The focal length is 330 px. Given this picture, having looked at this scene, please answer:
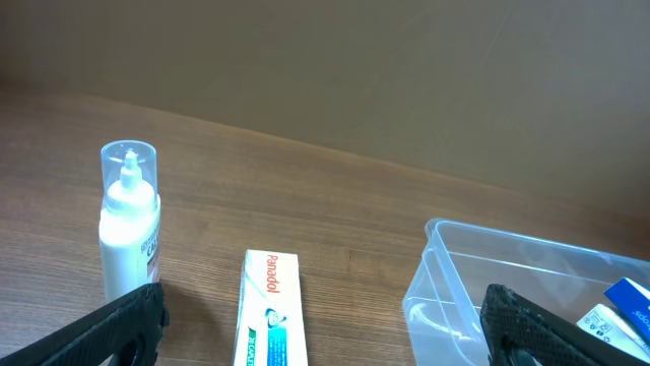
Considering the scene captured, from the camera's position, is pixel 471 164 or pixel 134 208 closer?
pixel 134 208

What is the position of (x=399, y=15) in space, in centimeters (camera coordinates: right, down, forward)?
(11.3, -25.9, 50.4)

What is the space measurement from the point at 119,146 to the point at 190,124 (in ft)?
1.25

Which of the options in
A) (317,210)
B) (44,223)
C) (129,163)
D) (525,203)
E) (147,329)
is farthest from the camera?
(525,203)

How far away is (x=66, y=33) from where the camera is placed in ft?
1.67

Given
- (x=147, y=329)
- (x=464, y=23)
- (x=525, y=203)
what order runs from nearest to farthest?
(x=147, y=329)
(x=464, y=23)
(x=525, y=203)

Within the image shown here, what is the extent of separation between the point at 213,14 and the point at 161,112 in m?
0.19

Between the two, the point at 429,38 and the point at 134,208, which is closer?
the point at 134,208

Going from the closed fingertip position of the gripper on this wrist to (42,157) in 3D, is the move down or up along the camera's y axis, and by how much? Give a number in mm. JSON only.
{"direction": "up", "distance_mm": 66}

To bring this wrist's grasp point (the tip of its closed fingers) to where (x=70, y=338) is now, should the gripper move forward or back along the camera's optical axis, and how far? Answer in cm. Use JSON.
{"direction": "back", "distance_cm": 3.2}

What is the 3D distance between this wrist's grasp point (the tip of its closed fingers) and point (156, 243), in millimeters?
174

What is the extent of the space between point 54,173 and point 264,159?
263 millimetres

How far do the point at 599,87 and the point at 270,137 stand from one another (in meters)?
0.58

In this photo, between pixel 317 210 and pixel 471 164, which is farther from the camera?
pixel 471 164

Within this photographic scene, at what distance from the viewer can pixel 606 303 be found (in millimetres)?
348

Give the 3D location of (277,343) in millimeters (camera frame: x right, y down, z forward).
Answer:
(-35, 114, 236)

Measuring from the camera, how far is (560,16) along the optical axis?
507mm

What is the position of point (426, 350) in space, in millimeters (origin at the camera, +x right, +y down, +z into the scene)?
(83, 138, 273)

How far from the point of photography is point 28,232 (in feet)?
0.97

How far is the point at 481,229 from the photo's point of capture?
0.30 m

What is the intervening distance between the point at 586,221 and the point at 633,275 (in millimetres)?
383

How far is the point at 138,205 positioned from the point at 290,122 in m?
0.42

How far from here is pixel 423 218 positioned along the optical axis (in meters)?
0.50

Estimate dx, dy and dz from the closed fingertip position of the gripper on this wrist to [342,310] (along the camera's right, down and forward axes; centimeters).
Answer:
(1.7, 8.6, 21.6)

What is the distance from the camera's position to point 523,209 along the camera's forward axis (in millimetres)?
613

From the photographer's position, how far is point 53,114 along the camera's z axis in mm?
477

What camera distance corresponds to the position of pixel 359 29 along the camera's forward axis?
1.685 ft
